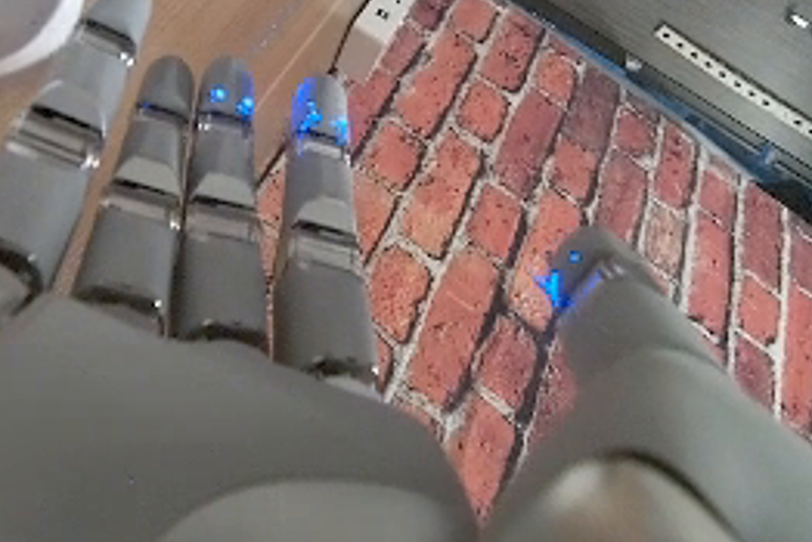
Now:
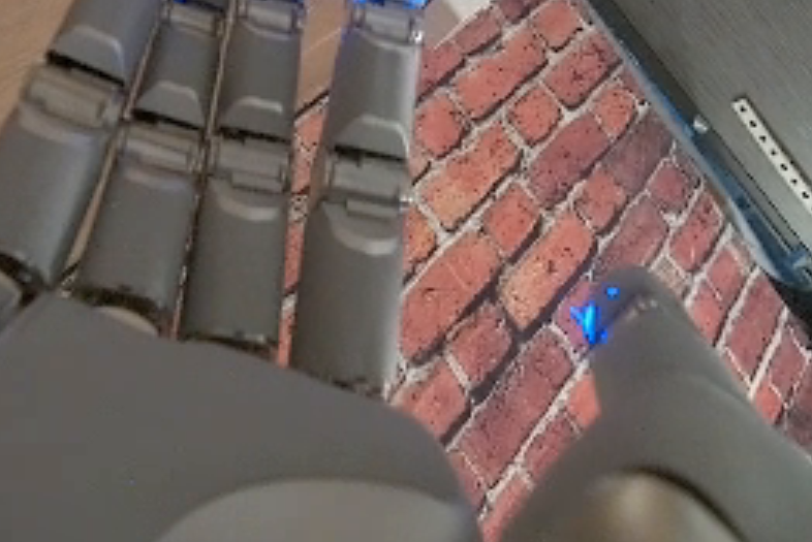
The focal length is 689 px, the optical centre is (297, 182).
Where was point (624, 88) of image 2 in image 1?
[557, 54]
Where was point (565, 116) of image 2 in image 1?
[512, 101]
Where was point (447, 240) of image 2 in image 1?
[440, 267]
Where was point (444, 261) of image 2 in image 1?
[444, 290]
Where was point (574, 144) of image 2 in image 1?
[529, 124]
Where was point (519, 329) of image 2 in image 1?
[539, 332]
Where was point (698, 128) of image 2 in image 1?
[632, 67]
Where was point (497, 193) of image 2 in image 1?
[472, 202]
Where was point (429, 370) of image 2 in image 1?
[467, 410]
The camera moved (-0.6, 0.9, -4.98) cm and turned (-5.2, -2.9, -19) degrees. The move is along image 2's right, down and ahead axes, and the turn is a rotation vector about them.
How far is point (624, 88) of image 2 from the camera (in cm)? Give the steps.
Same point in image 1: (557, 54)
Lens distortion: small, but non-square pixels can throw off triangulation
Depth by eye: about 102.3 cm
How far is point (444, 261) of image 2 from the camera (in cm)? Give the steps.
Same point in image 1: (444, 290)
Lens distortion: small, but non-square pixels can throw off triangulation
Depth by eye: about 77.3 cm
